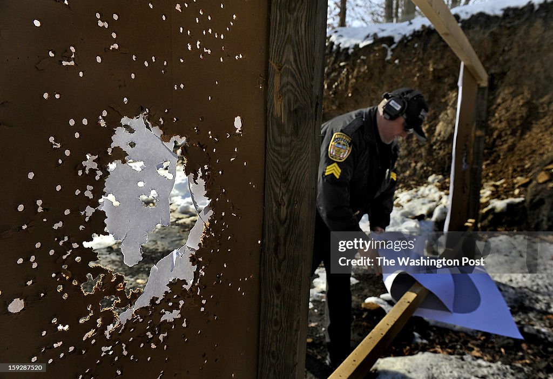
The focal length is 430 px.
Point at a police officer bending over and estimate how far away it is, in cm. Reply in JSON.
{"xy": [358, 190], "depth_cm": 199.4}
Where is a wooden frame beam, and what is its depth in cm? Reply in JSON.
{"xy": [382, 336], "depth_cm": 176.9}
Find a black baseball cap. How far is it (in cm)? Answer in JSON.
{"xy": [413, 110], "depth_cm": 194.4}
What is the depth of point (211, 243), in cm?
96.7
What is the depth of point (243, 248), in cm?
105.0
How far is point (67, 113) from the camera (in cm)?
74.7
